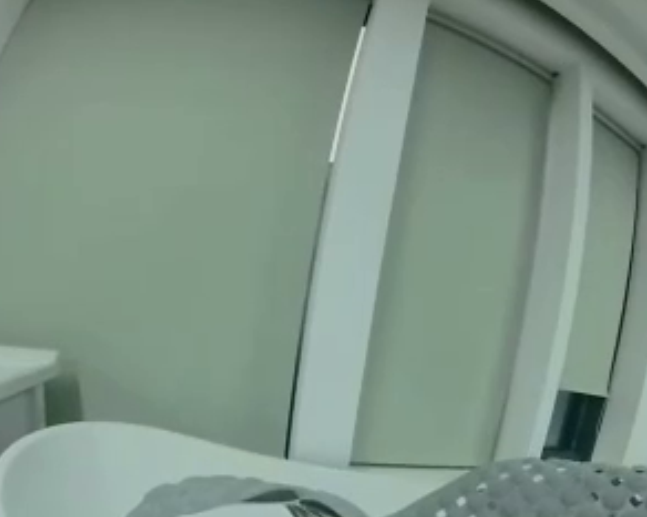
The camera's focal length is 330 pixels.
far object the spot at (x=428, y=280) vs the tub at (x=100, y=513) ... spot at (x=428, y=280)
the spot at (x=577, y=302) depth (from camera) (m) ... 1.5
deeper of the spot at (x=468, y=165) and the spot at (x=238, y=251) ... spot at (x=468, y=165)
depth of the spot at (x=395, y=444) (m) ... 1.2
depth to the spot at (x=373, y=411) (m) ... 1.2
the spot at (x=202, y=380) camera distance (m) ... 1.1
